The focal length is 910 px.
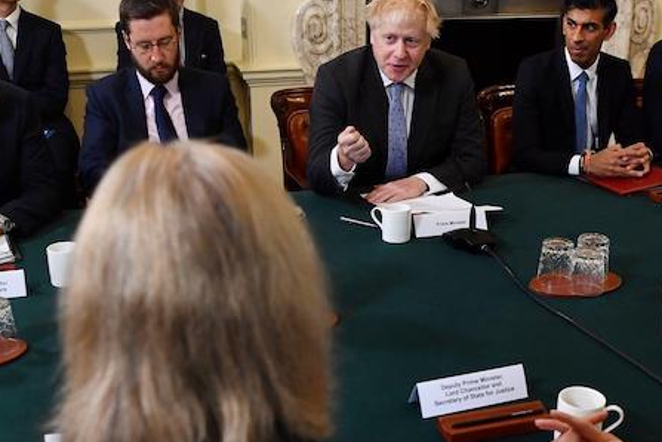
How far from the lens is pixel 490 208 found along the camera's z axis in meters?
2.52

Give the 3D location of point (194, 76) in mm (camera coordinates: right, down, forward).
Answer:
(-482, -515, 3379)

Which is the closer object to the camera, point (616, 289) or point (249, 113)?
point (616, 289)

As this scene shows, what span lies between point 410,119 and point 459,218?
2.49ft

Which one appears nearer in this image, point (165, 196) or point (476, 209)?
point (165, 196)

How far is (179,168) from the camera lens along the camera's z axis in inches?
33.7

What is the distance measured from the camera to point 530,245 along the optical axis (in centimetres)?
230

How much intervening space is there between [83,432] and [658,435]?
0.97 meters

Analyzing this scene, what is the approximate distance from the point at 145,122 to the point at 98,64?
180 cm

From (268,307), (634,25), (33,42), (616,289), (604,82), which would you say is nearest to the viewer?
(268,307)

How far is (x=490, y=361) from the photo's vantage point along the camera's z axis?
5.53 ft

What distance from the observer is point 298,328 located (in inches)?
33.9

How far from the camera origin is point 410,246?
7.56 ft

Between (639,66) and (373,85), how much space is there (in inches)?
122

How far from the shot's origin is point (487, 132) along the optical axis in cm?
343

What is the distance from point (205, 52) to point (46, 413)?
3378mm

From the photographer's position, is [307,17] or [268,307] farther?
[307,17]

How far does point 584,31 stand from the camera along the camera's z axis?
3.23 meters

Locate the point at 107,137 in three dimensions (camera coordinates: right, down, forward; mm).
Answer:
(-758, -283, 3242)

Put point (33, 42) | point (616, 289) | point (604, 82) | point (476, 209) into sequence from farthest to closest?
point (33, 42), point (604, 82), point (476, 209), point (616, 289)

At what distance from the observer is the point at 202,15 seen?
4.73 m

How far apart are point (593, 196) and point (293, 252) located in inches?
80.7

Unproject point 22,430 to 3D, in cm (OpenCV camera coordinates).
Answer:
(-49, 34, 151)
